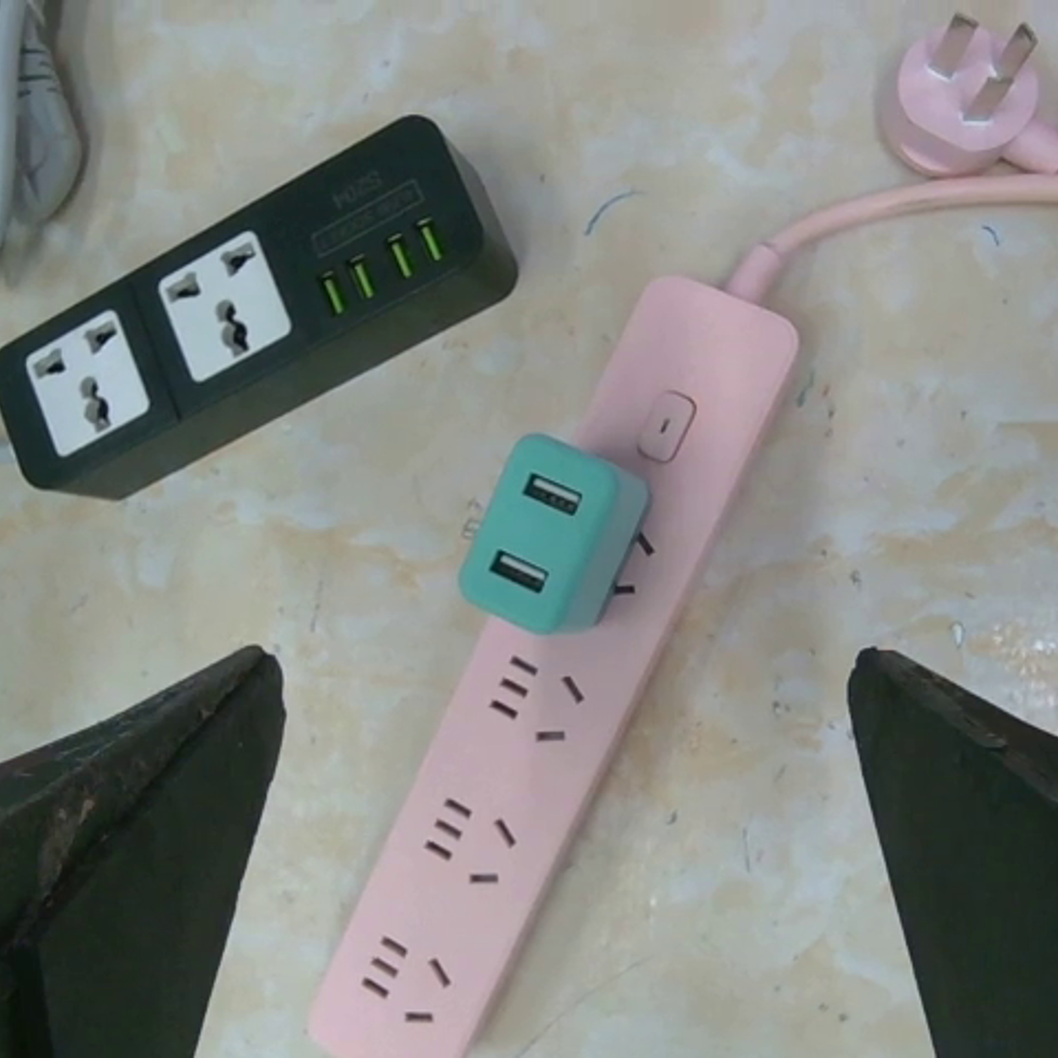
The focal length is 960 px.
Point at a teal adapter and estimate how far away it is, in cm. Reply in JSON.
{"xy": [567, 505], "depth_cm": 20.5}
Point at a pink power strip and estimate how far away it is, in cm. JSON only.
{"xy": [541, 704], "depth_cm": 24.8}
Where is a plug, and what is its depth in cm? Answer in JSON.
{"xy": [957, 111], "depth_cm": 24.4}
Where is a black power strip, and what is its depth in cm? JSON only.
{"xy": [366, 254], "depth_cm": 26.3}
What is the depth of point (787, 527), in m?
0.27
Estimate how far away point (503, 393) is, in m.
0.28
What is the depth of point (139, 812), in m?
0.10
